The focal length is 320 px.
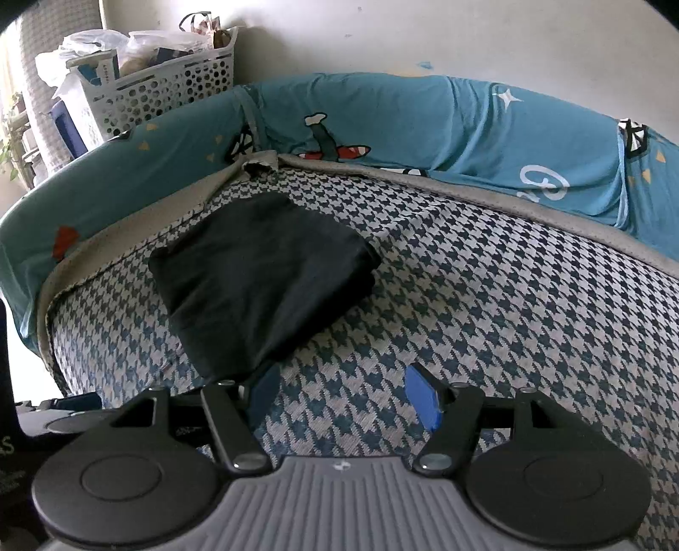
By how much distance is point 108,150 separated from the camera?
14.46 inches

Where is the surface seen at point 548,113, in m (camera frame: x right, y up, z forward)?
(0.297, 0.258, 0.326)

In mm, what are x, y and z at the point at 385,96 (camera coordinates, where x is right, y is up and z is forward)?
(73, 326, 447)

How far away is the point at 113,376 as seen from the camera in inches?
10.02

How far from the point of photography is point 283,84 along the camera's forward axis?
1.739 feet

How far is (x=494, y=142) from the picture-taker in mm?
389

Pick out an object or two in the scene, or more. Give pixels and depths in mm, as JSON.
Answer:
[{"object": "cushion", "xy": [509, 296], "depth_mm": 290}, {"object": "teal printed cover", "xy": [424, 122], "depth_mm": 434}, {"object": "white perforated basket", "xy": [161, 93], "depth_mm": 465}]

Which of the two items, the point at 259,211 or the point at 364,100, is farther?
the point at 364,100

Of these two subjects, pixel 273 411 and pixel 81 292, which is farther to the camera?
pixel 81 292

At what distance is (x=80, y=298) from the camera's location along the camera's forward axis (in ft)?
1.091

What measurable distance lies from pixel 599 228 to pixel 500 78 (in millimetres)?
294

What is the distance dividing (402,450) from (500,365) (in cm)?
11.1

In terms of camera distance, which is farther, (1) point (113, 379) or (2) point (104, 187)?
(2) point (104, 187)

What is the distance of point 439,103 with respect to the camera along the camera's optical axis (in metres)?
0.408

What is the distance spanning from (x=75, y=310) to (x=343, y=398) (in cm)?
37.6

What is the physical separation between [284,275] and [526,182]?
36.7 cm

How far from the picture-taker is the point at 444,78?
0.395 meters

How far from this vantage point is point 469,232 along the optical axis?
368 mm
